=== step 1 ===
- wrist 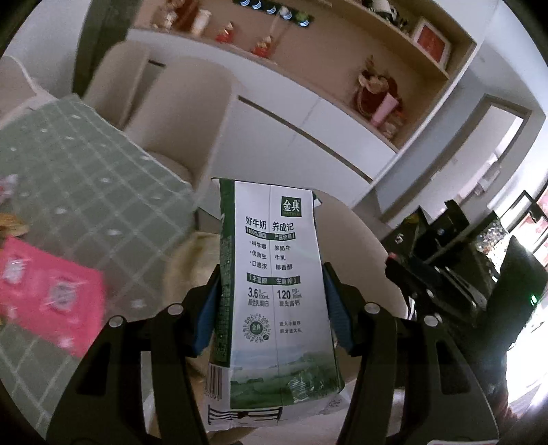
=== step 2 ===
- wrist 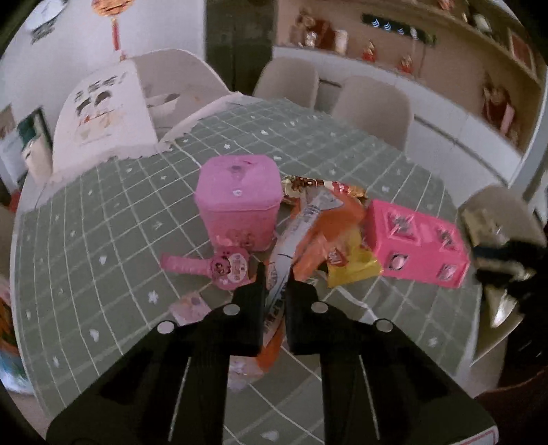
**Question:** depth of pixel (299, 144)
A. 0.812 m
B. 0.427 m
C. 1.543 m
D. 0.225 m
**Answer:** B

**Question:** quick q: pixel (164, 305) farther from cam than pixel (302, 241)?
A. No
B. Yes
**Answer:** B

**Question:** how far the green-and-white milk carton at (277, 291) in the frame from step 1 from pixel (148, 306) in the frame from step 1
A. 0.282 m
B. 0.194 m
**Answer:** B

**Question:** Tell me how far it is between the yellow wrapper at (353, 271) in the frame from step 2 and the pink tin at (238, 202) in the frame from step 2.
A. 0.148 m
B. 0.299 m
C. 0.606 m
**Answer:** A

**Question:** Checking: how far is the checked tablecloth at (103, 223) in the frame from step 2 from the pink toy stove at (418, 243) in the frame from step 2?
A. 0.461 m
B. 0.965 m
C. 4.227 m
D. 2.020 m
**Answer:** A

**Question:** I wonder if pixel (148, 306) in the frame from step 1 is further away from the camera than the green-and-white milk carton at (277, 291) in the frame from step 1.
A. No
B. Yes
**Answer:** B

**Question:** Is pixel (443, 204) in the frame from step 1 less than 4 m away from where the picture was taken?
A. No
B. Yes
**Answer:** B

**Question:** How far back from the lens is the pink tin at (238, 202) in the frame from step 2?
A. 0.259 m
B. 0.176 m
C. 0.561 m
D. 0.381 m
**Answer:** B

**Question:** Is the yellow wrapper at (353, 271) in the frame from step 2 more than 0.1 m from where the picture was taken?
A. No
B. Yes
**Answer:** B

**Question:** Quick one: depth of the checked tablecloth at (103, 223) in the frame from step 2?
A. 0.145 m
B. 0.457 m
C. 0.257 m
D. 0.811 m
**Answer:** C

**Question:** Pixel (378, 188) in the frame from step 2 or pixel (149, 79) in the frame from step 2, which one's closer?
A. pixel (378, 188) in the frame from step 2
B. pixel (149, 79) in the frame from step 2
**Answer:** A

